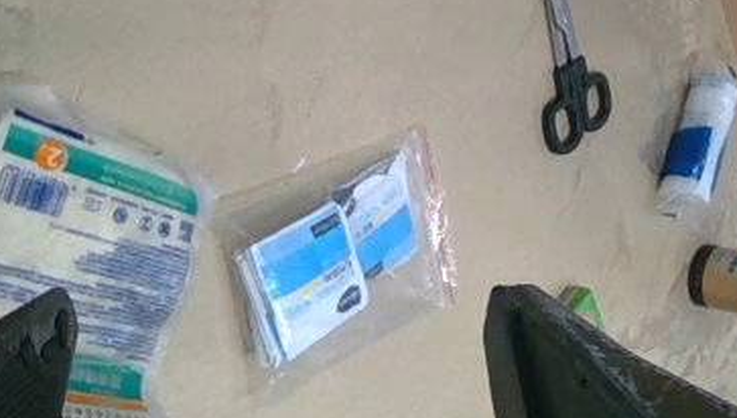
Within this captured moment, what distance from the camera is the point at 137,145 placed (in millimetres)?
304

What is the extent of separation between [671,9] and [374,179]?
28.1 cm

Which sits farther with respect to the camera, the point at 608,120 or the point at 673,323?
the point at 673,323

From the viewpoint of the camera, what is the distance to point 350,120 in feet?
1.260

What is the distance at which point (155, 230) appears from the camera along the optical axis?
12.15 inches

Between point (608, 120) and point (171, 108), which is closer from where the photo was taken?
point (171, 108)

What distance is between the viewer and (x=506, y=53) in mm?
453

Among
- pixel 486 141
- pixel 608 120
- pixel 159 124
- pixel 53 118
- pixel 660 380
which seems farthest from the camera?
pixel 608 120

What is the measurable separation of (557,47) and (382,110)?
0.135 metres

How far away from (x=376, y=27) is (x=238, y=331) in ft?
0.478

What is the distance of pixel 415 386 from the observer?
43.6cm

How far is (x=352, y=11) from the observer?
1.237 ft

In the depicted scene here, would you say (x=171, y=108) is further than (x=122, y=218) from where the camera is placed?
Yes

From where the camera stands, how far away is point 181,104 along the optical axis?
32.5 cm

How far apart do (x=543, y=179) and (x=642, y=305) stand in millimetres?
147

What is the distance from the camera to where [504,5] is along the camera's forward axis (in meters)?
0.446

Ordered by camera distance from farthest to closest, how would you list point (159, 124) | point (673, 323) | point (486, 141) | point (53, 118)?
1. point (673, 323)
2. point (486, 141)
3. point (159, 124)
4. point (53, 118)

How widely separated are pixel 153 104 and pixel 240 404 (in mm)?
130

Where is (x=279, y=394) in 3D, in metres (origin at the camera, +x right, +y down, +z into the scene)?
(-0.038, 0.079, 0.377)

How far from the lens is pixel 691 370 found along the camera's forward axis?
0.639m

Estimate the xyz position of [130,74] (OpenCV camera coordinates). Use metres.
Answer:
(-0.086, -0.049, 0.310)

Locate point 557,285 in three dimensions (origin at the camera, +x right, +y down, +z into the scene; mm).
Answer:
(108, 43, 508)

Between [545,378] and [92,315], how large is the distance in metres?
0.210
